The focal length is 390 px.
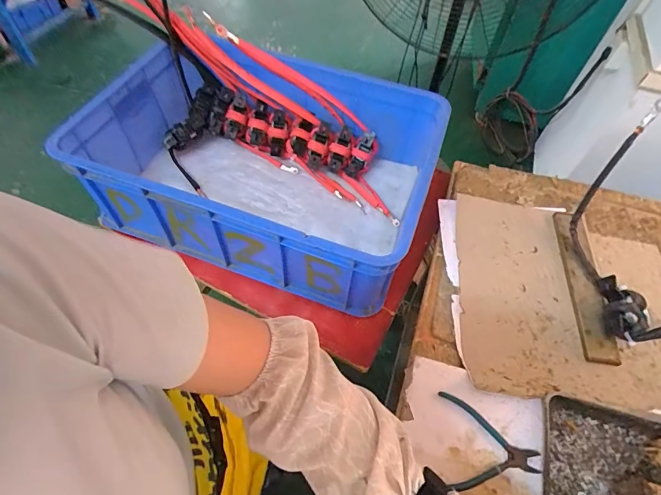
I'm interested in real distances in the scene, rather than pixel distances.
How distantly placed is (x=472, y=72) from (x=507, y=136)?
1.278 feet

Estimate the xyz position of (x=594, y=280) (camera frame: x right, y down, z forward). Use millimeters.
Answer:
(470, 59, 693)

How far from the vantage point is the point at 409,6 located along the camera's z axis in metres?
1.265

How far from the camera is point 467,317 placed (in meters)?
0.662

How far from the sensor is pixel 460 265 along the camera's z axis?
719mm

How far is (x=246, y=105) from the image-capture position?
84.9cm

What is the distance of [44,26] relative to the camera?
1.947 m

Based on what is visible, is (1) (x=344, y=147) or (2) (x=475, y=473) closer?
(2) (x=475, y=473)

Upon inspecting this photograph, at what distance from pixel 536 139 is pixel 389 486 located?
1.946m

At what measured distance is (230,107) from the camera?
85.3 centimetres

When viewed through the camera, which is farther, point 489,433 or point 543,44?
point 543,44

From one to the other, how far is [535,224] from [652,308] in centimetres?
24.3

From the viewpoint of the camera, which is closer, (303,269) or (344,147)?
(303,269)

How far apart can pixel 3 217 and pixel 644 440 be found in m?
0.746

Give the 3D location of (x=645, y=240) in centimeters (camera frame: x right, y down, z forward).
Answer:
(63.0, -1.4, 77.9)

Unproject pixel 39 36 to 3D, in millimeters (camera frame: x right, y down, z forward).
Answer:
(-1574, -1141, 2110)

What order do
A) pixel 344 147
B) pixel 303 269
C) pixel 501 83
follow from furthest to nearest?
pixel 501 83 → pixel 344 147 → pixel 303 269

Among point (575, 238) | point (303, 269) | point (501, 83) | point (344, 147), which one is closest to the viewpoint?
point (303, 269)

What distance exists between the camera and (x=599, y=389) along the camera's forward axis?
0.600 metres

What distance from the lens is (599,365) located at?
0.625 metres

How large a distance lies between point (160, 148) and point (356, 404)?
712 mm

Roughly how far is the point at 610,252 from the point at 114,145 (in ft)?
3.249

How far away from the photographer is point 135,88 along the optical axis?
0.723 metres
